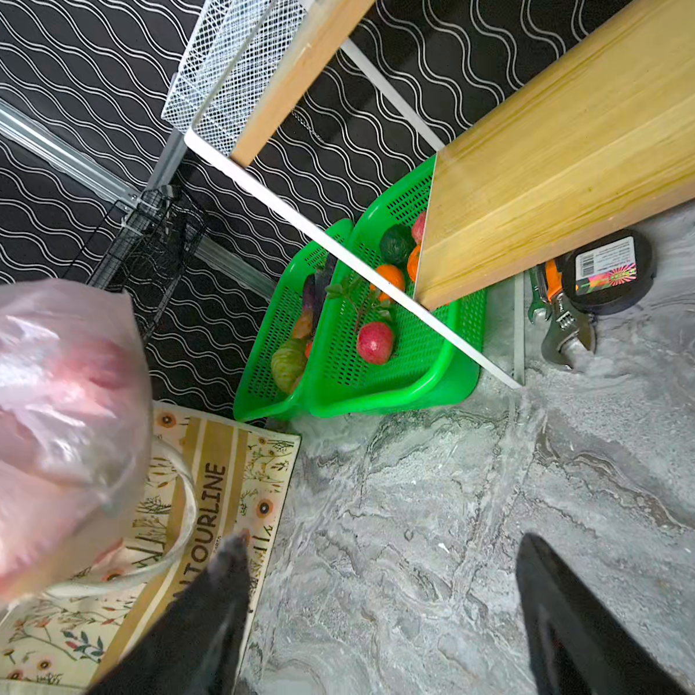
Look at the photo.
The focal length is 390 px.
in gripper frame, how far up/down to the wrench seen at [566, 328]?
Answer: The gripper's vertical error to the wrench seen at [566, 328], expressed in its own frame, is 80 mm down.
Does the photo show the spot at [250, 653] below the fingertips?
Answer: Yes.
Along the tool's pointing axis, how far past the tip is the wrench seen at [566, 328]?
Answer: Still 289 mm.
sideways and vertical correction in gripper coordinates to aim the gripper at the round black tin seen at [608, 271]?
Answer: Go 219 mm to the right and 26 mm down.
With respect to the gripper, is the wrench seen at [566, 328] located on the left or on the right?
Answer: right
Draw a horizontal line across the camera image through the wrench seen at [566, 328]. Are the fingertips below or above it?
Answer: The fingertips appear below the wrench seen at [566, 328] in the camera image.
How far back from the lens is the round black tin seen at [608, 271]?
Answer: Close to 370 mm.
